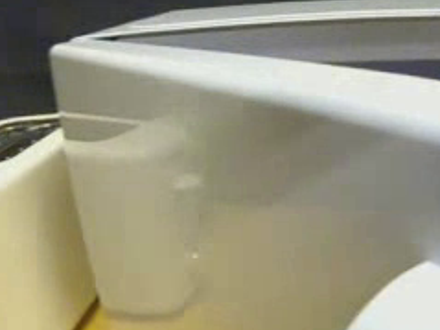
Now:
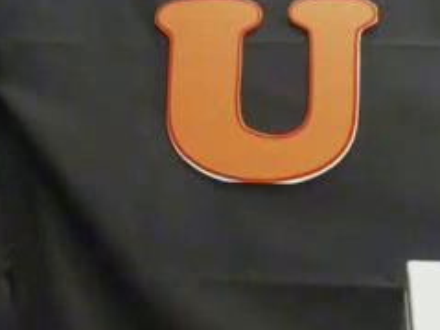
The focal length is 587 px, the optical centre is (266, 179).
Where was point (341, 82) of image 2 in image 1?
out of view
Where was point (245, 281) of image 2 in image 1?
[30, 79]
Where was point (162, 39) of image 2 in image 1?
out of view
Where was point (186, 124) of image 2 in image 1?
out of view
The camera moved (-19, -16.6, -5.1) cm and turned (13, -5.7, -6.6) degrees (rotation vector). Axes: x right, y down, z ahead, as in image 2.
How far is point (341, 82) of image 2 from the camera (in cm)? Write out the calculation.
In image 1: out of view, so can't triangulate
Estimated depth ≈ 78.0 cm
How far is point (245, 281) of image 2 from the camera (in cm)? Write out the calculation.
In image 1: (30, 79)
Lens distortion: too large to triangulate
Estimated depth ≈ 78.4 cm
